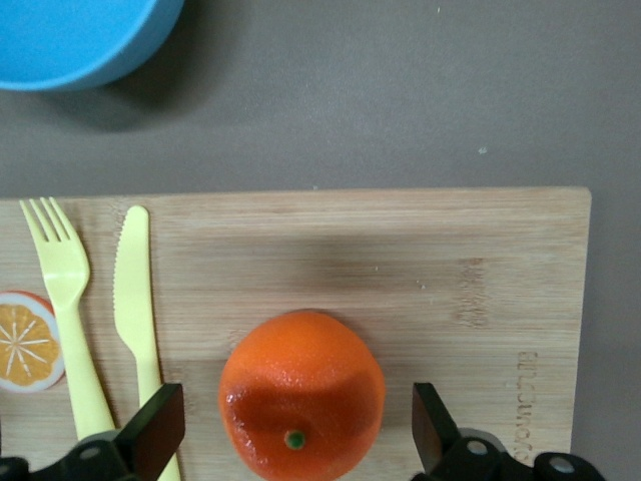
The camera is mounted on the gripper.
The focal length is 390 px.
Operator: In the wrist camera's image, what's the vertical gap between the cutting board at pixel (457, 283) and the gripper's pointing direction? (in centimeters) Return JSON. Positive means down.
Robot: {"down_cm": -4.0}
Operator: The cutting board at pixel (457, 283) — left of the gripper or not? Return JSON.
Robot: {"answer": false}
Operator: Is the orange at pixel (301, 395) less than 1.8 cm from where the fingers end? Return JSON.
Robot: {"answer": true}
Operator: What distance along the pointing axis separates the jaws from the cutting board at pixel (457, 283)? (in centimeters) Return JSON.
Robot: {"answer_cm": 3.7}
